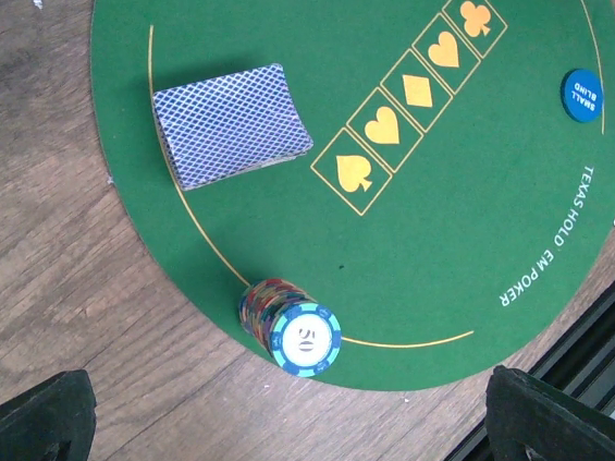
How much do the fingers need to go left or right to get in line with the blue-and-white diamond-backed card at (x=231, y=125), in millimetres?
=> Close to 36 mm left.
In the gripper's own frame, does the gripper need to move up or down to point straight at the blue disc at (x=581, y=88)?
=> It's up.
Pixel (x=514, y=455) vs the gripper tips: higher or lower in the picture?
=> Pixel (x=514, y=455) is lower in the picture.
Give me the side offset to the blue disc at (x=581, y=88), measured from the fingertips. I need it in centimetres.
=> 27.6 cm right or so.
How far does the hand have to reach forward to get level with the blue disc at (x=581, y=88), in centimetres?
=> Approx. 34.7 cm.
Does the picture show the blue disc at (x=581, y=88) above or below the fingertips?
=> In the picture, the blue disc at (x=581, y=88) is above the fingertips.
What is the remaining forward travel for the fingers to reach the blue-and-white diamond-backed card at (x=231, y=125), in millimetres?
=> Something like 202 mm.
